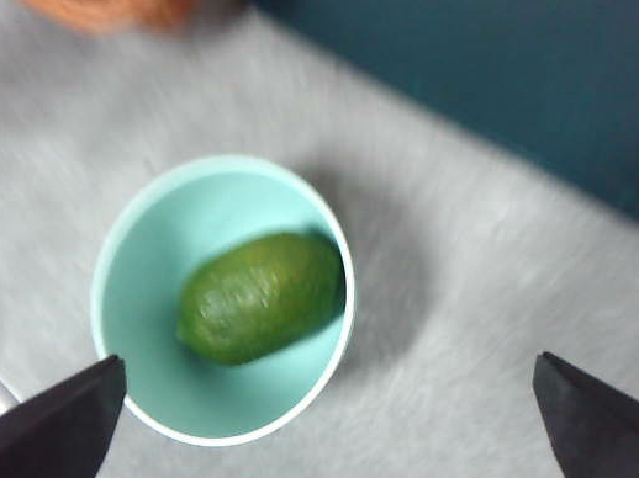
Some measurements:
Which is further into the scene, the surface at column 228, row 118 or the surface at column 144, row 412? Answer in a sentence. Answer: Ranking the surface at column 228, row 118 and the surface at column 144, row 412 by depth, the farther comes out as the surface at column 228, row 118.
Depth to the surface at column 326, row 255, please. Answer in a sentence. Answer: The distance between the lens and the surface at column 326, row 255 is 247 mm.
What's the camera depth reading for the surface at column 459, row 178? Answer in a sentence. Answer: Judging by eye, the surface at column 459, row 178 is 270 mm from the camera.
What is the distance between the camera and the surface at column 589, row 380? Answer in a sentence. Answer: The camera's distance to the surface at column 589, row 380 comes out to 105 mm.
